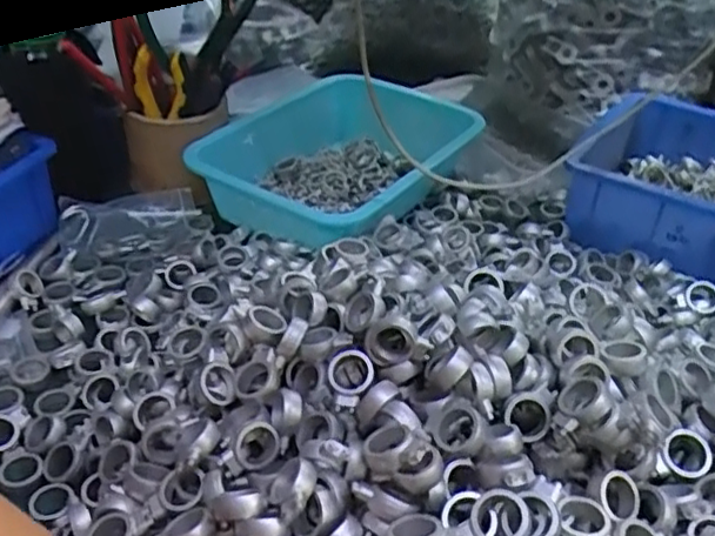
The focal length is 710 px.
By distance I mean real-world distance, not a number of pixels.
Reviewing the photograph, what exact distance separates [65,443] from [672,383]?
36.3 centimetres

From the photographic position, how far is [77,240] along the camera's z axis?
0.673 meters

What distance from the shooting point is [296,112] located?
0.765m

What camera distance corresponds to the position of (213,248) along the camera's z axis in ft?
2.013

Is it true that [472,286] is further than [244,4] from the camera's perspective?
No

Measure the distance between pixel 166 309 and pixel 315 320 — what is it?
0.609 feet

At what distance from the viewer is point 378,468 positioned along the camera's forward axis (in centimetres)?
34.5

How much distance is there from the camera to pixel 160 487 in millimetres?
379

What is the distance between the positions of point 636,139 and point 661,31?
110 mm

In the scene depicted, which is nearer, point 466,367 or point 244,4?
point 466,367

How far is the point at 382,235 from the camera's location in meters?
0.576

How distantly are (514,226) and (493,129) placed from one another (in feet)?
0.677

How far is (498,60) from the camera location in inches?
30.94

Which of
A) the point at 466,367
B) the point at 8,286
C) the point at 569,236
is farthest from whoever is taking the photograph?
the point at 569,236

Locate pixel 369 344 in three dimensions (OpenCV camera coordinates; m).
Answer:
(0.007, 0.043, 0.397)

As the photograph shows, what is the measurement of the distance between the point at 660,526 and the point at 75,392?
379mm

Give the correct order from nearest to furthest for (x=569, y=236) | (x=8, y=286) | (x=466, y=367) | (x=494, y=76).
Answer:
1. (x=466, y=367)
2. (x=8, y=286)
3. (x=569, y=236)
4. (x=494, y=76)

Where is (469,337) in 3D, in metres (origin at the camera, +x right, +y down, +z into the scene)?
(0.063, 0.039, 0.396)

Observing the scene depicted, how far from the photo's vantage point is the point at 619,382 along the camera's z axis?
1.313 feet

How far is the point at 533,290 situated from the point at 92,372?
1.013ft

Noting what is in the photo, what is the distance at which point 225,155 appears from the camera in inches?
27.60

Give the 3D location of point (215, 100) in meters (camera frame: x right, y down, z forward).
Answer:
(-0.132, -0.157, 0.661)

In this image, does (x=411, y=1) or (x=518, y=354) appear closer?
(x=518, y=354)
